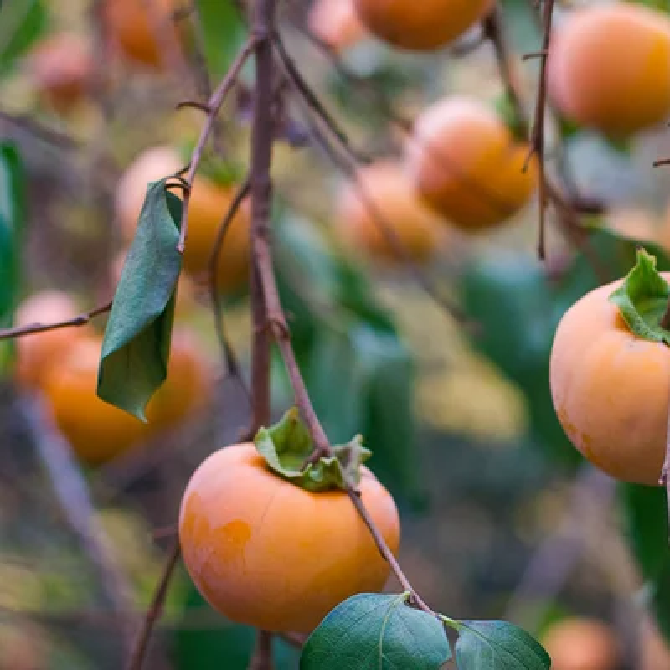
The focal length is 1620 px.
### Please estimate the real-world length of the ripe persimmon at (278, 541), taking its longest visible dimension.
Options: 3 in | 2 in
3 in

